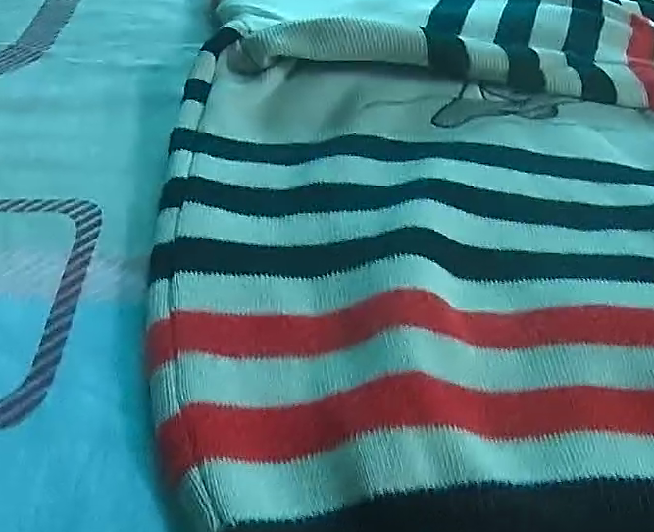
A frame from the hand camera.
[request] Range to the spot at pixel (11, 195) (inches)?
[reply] 11.0 in, roughly.
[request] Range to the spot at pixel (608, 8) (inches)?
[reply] 16.3 in, roughly.
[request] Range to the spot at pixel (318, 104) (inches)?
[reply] 12.8 in, roughly.
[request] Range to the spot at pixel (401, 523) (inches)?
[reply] 6.8 in, roughly.
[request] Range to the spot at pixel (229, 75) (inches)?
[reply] 13.0 in, roughly.
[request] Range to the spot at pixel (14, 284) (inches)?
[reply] 9.6 in, roughly.
